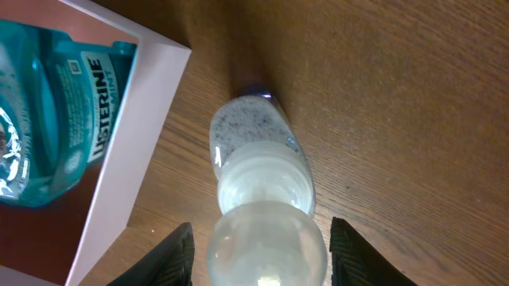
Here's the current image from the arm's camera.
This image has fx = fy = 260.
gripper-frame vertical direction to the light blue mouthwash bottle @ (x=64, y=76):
up
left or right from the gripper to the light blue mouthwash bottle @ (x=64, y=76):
left
